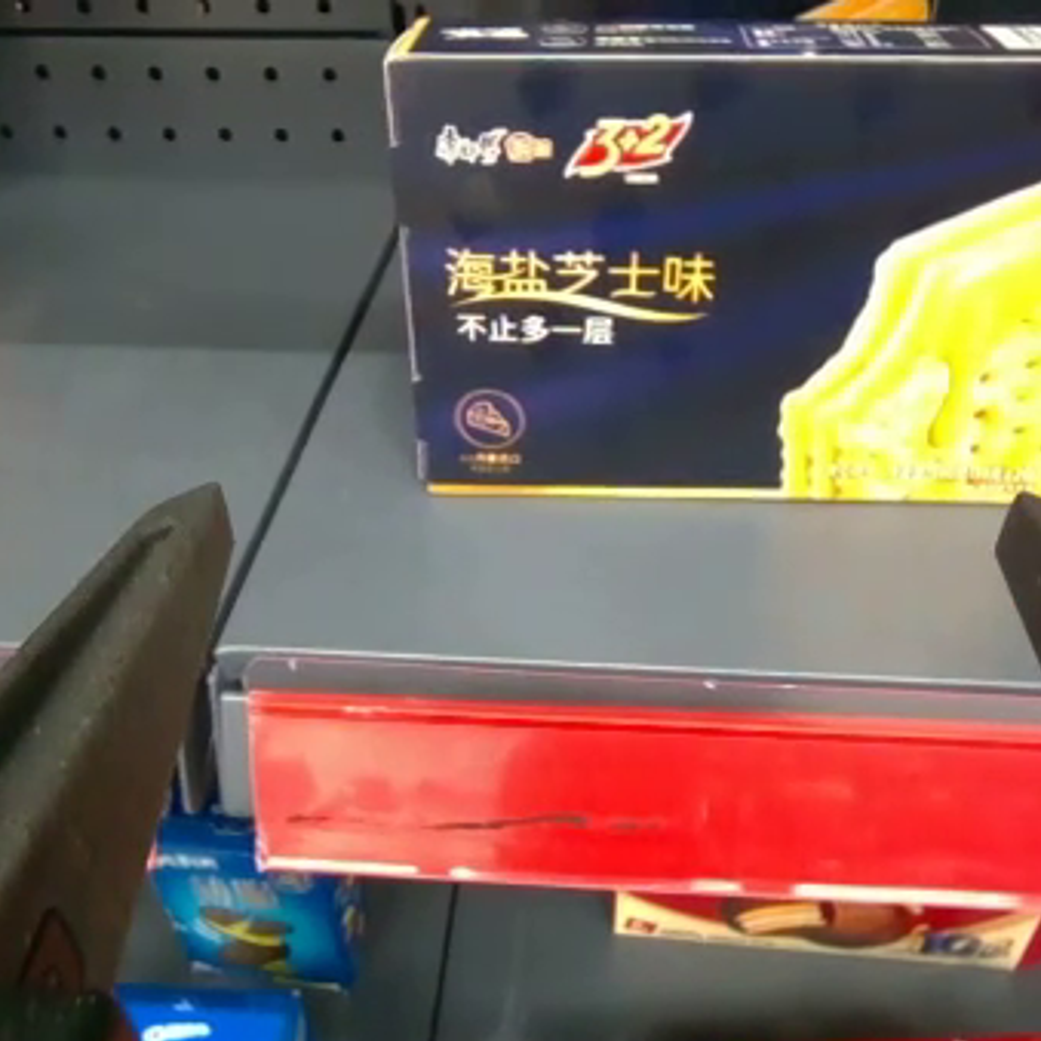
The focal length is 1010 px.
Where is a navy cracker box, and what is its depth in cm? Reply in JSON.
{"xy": [778, 234], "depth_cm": 21.8}
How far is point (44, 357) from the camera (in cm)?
32.5
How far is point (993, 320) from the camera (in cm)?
22.8
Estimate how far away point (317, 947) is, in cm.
56.0
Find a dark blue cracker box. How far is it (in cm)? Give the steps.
Location: (265, 922)
Edges: (161, 894), (357, 907)
Apparent size = √((357 - 161)² + (907 - 894)²) = 196 px
Actual size ≈ 10.5 cm
Distance from the camera = focal length · actual size / apparent size = 1010 · 10.5 / 196 = 54.1 cm
